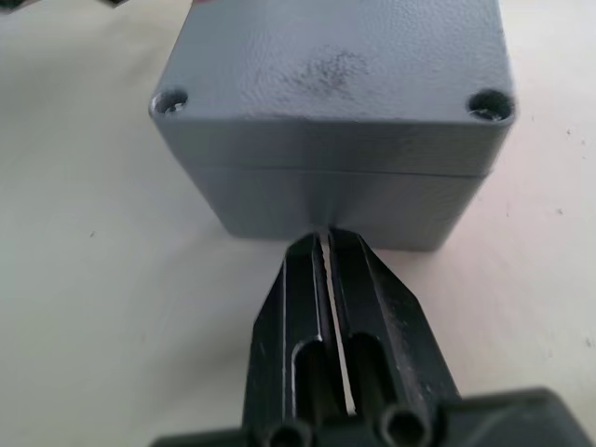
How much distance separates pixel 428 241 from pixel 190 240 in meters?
0.070

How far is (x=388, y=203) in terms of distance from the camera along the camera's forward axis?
8.4 centimetres

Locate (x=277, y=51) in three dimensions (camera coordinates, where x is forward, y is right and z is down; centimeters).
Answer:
(7.2, -0.4, -3.4)

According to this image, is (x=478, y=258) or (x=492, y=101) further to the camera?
(x=478, y=258)

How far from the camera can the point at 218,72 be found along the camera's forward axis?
0.071 meters

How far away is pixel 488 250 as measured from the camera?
0.356 ft

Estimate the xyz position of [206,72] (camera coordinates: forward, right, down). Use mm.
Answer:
(71, -18, -29)

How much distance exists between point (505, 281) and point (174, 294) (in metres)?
0.095

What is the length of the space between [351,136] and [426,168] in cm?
1.7

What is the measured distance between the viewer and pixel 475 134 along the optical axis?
0.062 metres

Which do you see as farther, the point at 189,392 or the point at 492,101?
the point at 189,392

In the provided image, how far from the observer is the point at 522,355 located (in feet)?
0.311

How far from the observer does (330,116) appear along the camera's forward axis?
6.4 cm

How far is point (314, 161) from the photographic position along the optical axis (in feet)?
0.243

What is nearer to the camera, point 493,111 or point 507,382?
point 493,111

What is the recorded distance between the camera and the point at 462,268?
10.6 centimetres

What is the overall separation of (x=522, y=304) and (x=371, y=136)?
0.236 feet
